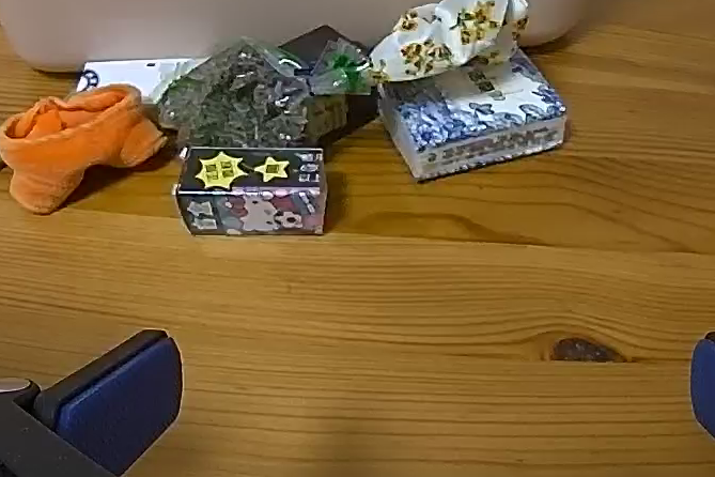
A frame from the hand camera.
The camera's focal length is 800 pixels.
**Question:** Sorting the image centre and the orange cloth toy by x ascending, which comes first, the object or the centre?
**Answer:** the object

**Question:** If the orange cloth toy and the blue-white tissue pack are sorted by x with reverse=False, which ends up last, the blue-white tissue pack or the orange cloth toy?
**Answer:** the blue-white tissue pack

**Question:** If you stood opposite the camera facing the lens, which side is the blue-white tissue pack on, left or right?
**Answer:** left

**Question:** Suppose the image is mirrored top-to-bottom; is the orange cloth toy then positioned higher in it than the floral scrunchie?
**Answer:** yes

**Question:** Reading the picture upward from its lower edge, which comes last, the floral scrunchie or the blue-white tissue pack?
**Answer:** the floral scrunchie

